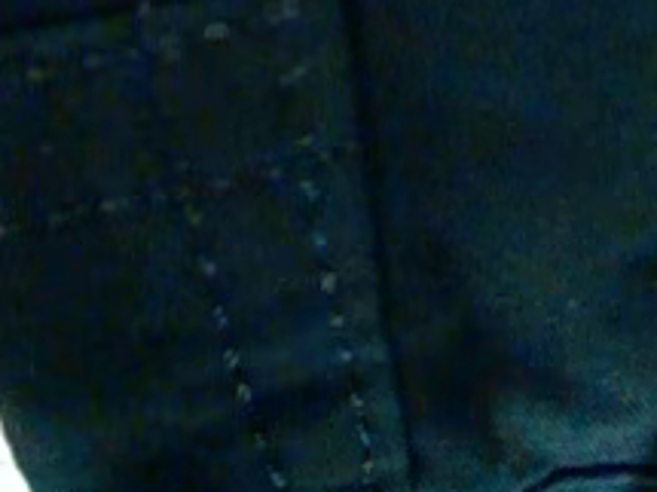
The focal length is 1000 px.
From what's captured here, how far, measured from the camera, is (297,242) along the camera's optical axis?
71 mm

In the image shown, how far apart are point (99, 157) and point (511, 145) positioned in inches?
1.11

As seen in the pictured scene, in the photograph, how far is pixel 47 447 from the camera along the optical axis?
0.08 m

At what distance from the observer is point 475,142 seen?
70 mm

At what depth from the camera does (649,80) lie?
6.7 centimetres

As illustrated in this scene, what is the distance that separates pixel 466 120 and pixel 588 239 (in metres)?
0.01

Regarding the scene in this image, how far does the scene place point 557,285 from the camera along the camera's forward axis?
7.6 cm

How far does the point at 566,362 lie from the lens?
3.16 inches

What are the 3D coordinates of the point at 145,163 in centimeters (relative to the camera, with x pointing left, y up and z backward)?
(1.2, 0.5, -6.6)

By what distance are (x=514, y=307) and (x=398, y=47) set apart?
2.4cm

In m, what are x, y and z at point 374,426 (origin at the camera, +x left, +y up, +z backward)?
(-0.004, -0.015, -0.080)

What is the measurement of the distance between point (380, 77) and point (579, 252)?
0.02 metres

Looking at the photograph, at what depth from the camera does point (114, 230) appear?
0.223 ft

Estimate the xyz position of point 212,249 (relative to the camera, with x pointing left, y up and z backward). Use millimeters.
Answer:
(8, 0, -70)

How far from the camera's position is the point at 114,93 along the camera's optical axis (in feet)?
0.20

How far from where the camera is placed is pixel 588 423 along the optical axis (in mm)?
84
